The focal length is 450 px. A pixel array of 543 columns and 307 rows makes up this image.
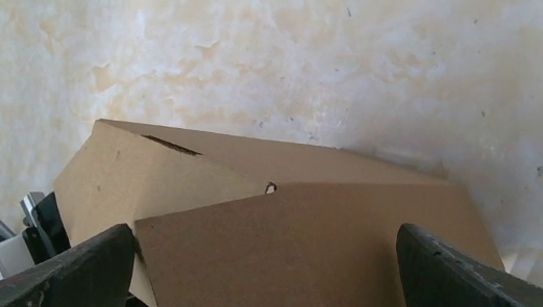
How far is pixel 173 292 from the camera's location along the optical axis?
10.9 cm

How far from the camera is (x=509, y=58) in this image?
254 mm

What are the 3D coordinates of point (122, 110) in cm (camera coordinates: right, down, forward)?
(-14.9, -4.2, 45.4)

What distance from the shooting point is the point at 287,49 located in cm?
34.0

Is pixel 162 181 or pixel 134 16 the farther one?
pixel 134 16

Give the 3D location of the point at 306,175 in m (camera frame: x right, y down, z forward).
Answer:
(0.012, 0.008, 0.153)

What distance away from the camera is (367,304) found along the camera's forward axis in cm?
13.2

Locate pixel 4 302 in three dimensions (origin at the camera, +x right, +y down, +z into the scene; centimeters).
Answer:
(-4.9, 2.7, 8.1)

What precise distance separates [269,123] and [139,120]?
0.155 metres

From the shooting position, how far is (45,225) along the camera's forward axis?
8.91 inches

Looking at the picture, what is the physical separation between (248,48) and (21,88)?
36.2 centimetres

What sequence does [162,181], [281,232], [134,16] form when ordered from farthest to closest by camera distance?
[134,16] → [162,181] → [281,232]

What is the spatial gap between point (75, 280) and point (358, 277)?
7.8cm

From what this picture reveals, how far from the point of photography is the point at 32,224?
0.232 meters

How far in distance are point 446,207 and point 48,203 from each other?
198 millimetres

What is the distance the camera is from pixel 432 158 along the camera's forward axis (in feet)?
0.915

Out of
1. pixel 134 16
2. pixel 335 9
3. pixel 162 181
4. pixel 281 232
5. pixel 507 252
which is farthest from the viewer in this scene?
pixel 134 16

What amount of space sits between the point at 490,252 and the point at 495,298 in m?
0.173

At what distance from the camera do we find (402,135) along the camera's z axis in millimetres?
289

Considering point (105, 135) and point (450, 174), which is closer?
point (105, 135)

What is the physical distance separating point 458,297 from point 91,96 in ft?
1.510

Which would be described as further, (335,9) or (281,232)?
(335,9)

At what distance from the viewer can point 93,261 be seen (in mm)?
113
